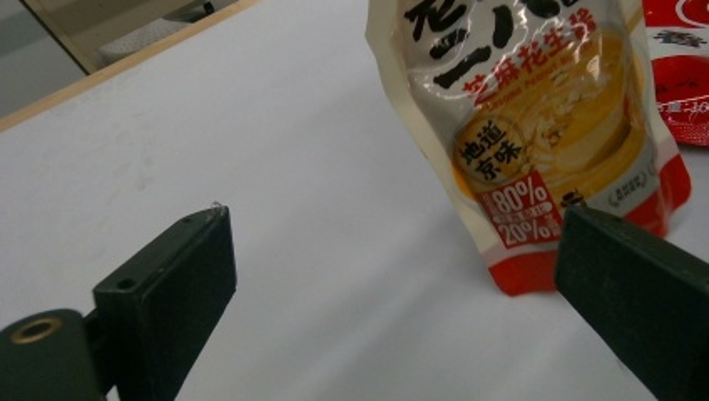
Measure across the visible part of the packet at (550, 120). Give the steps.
Real size ≈ 8.5 cm
Edge pixels: (425, 155), (653, 92)
Apparent size = √((653 − 425)² + (155 − 92)²) = 237 px
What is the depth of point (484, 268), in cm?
16.5
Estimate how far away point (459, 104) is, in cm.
12.0
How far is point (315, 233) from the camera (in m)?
0.196
